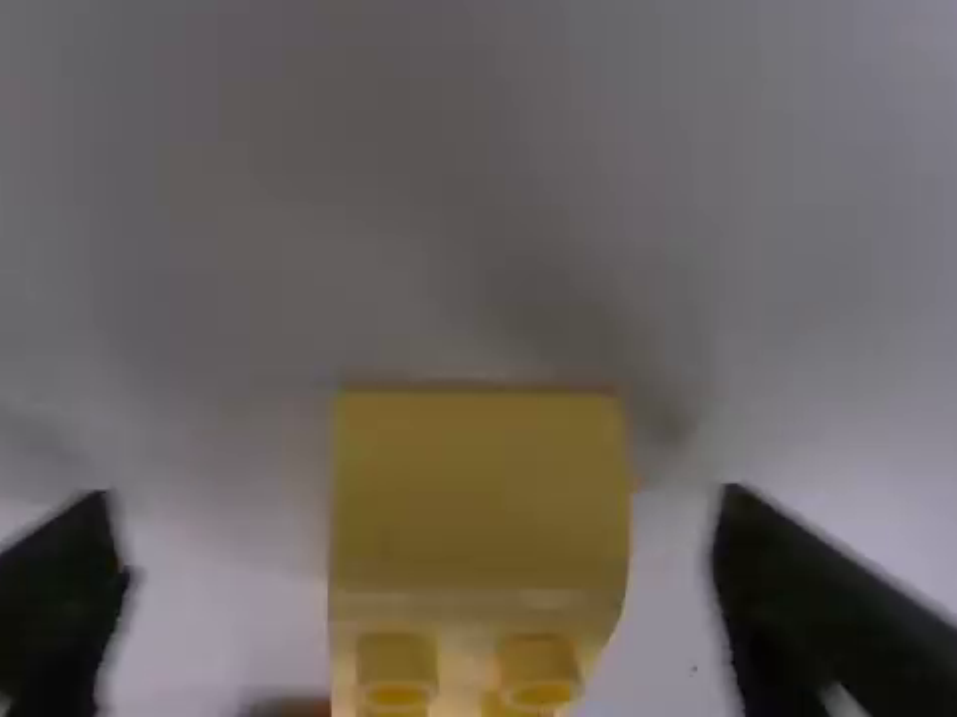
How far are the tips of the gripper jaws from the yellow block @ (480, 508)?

Close to 0.6 in.

